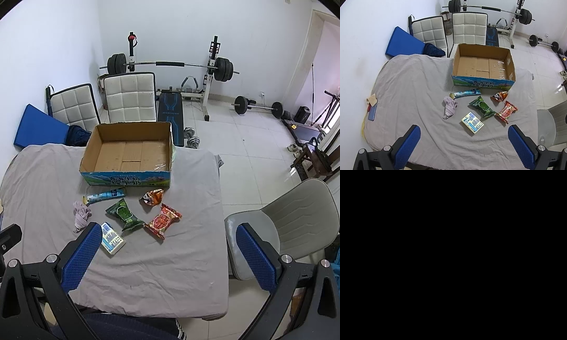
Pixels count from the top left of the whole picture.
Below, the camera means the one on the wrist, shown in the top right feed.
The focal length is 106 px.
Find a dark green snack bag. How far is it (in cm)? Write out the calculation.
Position in the image: (482, 106)
Edges: (474, 99), (490, 116)
Span in the image = √((490 - 474)² + (116 - 99)²) = 23 px
Actual span ≈ 12.0 cm
Distance = focal length · actual span / span in the image = 106 · 12.0 / 23 = 55.3 cm
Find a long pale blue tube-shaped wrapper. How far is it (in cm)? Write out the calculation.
Position in the image: (465, 93)
Edges: (450, 96), (480, 91)
Span in the image = √((480 - 450)² + (96 - 91)²) = 30 px
Actual span ≈ 16.6 cm
Distance = focal length · actual span / span in the image = 106 · 16.6 / 30 = 58.7 cm
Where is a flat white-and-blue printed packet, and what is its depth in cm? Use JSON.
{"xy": [472, 122], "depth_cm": 48.2}
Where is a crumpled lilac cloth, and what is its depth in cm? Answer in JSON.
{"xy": [449, 108], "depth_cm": 52.6}
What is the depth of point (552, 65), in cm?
163.7
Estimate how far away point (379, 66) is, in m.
0.617
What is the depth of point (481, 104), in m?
0.523
